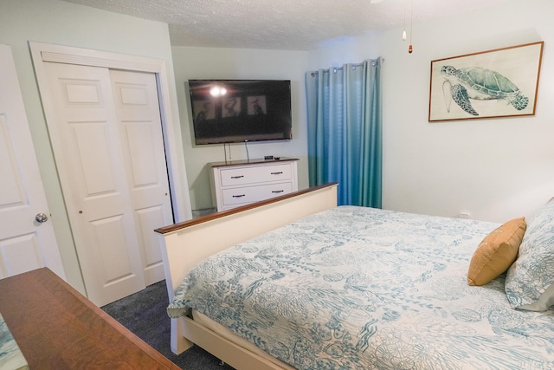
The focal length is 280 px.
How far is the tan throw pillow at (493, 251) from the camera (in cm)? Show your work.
Edges: (524, 217), (469, 285)
True size ≈ 38.8 cm
Apparent size = √((524 − 469)² + (285 − 217)²) = 87 px
Distance = focal length × true size / apparent size = 280 × 38.8 / 87 = 124.9 cm
